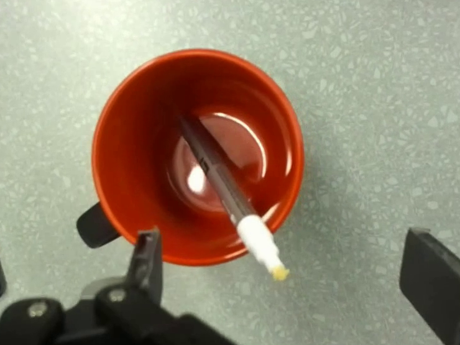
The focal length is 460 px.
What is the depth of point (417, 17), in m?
0.244
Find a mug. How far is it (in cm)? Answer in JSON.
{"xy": [155, 193], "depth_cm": 24.0}
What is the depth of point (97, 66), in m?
0.280
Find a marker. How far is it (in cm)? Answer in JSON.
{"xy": [255, 234], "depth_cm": 16.8}
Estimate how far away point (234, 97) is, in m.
0.227
